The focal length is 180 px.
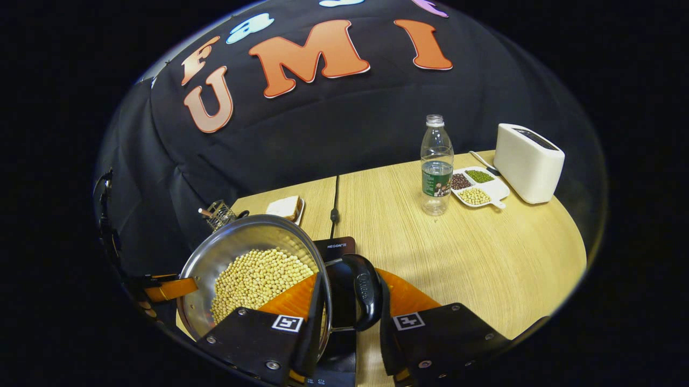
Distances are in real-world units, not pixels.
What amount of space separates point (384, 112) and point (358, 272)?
0.543 meters

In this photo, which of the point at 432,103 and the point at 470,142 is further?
the point at 470,142

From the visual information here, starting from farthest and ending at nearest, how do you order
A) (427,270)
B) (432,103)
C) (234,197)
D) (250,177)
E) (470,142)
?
(234,197) → (250,177) → (470,142) → (432,103) → (427,270)

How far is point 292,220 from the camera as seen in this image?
0.414 metres

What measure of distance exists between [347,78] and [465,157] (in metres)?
0.486

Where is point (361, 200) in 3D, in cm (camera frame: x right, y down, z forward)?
(4.4, 0.8, 44.0)

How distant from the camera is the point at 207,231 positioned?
2.272 feet

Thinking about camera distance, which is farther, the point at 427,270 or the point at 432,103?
the point at 432,103

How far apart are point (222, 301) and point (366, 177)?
0.509 metres

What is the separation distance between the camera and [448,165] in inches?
9.93

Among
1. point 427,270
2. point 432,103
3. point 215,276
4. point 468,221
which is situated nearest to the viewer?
point 215,276

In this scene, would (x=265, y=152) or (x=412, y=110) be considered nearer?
(x=412, y=110)

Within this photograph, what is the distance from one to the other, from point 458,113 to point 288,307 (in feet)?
2.413

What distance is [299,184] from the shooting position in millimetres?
623

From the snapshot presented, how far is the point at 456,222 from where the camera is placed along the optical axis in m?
0.295

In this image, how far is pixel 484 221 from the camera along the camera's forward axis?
0.268 m

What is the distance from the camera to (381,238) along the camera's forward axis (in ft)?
1.072

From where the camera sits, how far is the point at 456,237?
26.8 cm

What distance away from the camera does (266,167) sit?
0.627 m

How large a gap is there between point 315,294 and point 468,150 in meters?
0.758

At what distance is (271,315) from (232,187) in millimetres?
845

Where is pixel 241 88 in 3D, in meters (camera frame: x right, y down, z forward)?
(-0.366, -0.437, 0.404)

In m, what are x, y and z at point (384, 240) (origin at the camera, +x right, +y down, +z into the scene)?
(0.078, 0.095, 0.320)
